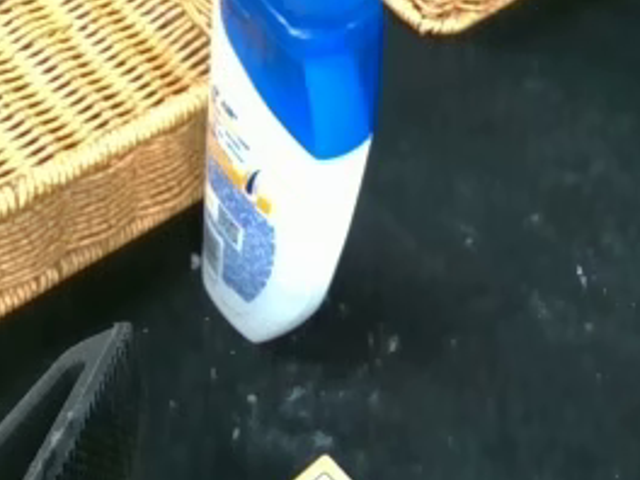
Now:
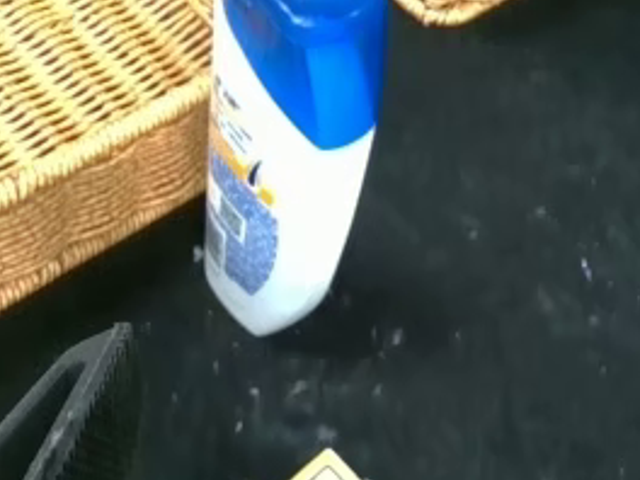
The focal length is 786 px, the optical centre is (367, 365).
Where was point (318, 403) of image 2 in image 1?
[315, 410]
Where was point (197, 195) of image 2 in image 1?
[195, 202]
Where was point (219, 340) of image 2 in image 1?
[216, 347]
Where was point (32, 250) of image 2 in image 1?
[31, 258]
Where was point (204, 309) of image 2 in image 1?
[202, 315]
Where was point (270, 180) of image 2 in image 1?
[267, 189]
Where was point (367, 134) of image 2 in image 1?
[363, 144]
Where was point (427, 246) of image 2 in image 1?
[423, 253]
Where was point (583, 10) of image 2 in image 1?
[577, 20]
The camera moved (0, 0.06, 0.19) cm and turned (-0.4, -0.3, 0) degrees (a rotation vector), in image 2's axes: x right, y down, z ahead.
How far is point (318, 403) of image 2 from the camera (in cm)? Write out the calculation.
Same point in image 1: (315, 410)
Lens distortion: small
Corrected for the turn = (315, 410) rotated by (0.4, 0.3, 0) degrees = (319, 404)
Shift in x = 319 − 318 = 1 px, too small to triangulate
Depth by eye ≈ 31.7 cm
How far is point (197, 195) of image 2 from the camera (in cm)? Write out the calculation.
Same point in image 1: (195, 202)
Lens distortion: small
Corrected for the turn = (195, 202) rotated by (0.4, 0.3, 0) degrees = (199, 196)
Shift in x = 199 − 197 = 2 px, too small to triangulate
Depth by eye ≈ 34.3 cm
